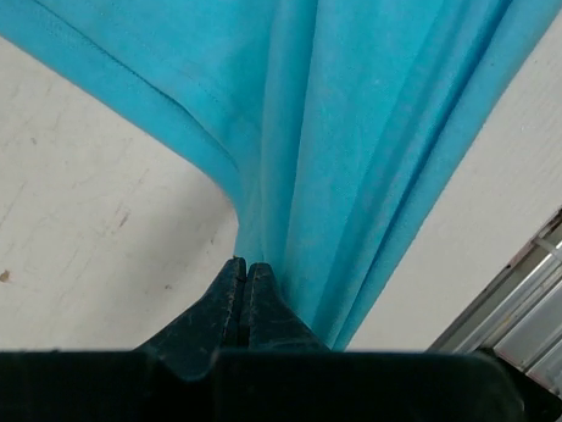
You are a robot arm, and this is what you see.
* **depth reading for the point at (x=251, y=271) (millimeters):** 133
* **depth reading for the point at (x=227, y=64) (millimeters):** 204
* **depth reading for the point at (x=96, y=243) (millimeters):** 228
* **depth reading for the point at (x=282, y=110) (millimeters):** 193
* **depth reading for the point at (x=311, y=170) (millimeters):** 192
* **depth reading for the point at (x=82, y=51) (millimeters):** 199
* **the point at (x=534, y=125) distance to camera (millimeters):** 230
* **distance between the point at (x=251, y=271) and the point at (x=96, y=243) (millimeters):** 125
